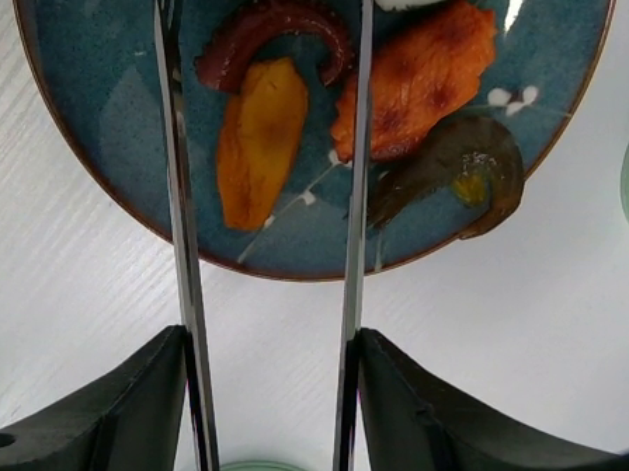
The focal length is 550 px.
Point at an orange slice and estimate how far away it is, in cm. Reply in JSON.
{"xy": [259, 140], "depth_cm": 20.9}
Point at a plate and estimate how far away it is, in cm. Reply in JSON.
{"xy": [97, 87], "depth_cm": 19.9}
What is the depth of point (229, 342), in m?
0.277
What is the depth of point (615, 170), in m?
0.264
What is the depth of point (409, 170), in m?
0.225
